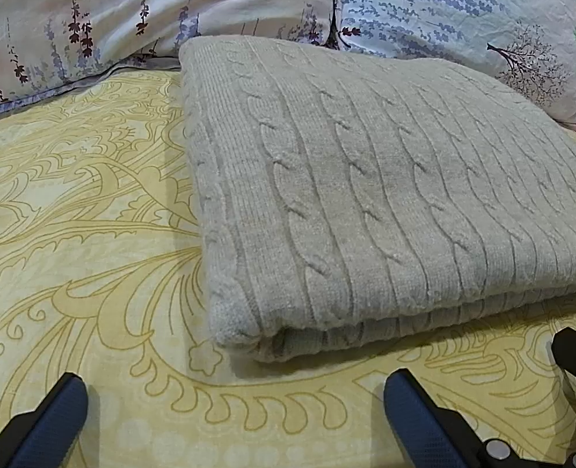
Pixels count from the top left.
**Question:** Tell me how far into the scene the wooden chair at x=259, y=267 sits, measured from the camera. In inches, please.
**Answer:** no wooden chair in this image

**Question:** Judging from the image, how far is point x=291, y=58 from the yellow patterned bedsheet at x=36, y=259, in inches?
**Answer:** 6.4

